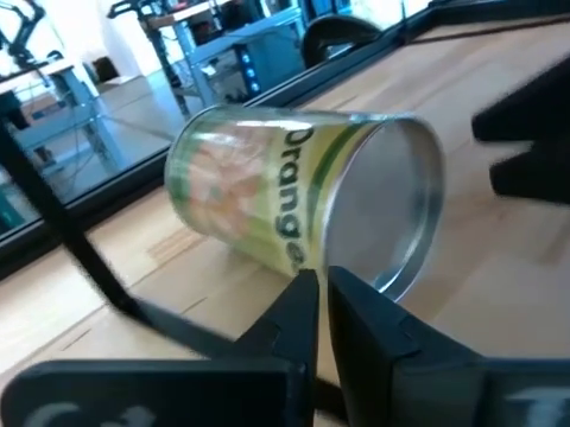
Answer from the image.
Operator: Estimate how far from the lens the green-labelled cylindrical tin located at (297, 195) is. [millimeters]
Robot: 115 millimeters
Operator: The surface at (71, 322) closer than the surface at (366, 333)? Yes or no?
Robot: no
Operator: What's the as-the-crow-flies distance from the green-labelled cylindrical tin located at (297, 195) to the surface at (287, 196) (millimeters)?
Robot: 4 millimeters
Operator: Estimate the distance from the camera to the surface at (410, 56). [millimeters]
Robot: 383 millimeters
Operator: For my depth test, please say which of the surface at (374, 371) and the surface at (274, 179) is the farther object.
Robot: the surface at (274, 179)
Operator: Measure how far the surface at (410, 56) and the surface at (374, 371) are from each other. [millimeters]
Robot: 383 millimeters
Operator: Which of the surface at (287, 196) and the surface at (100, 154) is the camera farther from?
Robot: the surface at (100, 154)
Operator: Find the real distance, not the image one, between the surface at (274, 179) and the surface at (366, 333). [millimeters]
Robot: 65 millimeters
